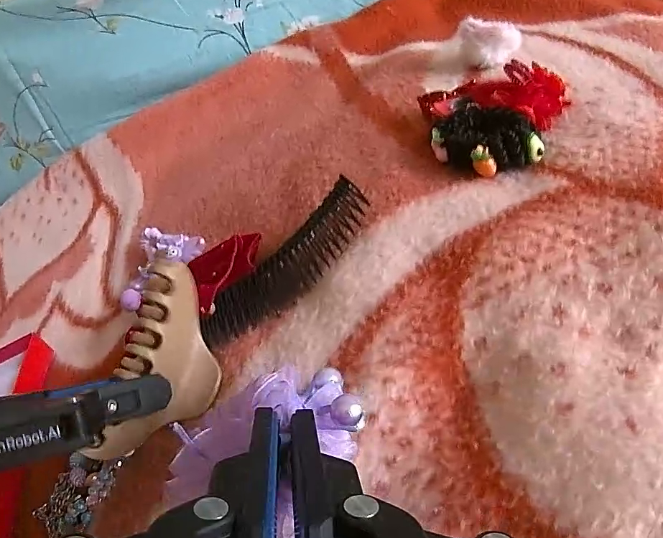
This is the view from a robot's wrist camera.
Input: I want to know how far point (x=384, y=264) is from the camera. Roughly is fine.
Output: Depth: 23 cm.
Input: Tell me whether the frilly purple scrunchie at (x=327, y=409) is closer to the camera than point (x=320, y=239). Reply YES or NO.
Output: YES
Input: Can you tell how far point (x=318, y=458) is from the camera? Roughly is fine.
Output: I'd say 10 cm.
